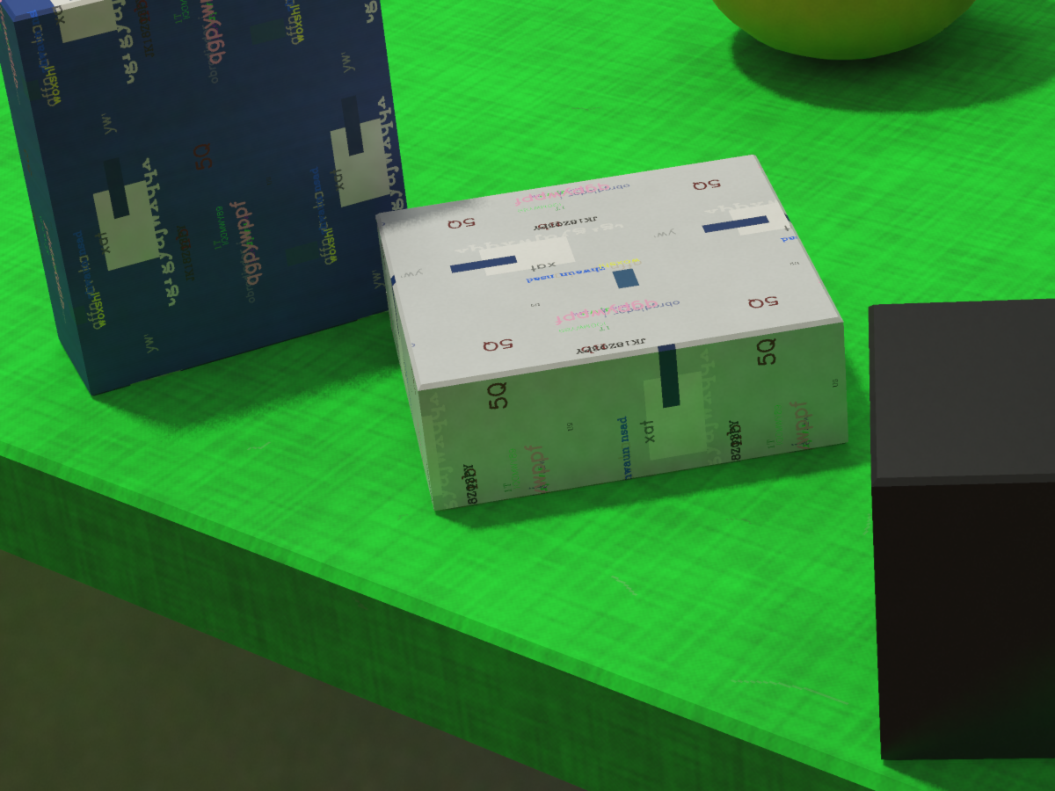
Q: Estimate the extra distance from the camera to the spot at [275, 171] compared with the spot at [815, 707]. (Unit: inches)
A: 4.1 inches
Q: how far away is the box at [610, 331] from the camera in this shot
(Unit: inches)
A: 20.6 inches
Q: Which one's further back, the spot at [130, 163] or the spot at [896, 543]?
A: the spot at [130, 163]
Q: From this vantage point, how far off is the spot at [732, 5] (inches)?
A: 26.2 inches
Q: Distance from the spot at [732, 5] to the box at [610, 331] (inches)?
A: 6.6 inches
Q: How far does the spot at [896, 543] sit from the spot at [818, 443] (inches)?
A: 4.2 inches
Q: How far from the camera would you say the spot at [818, 443] is (inches)?
A: 21.0 inches
Q: depth from camera for the spot at [276, 202]
(Unit: inches)
A: 22.6 inches
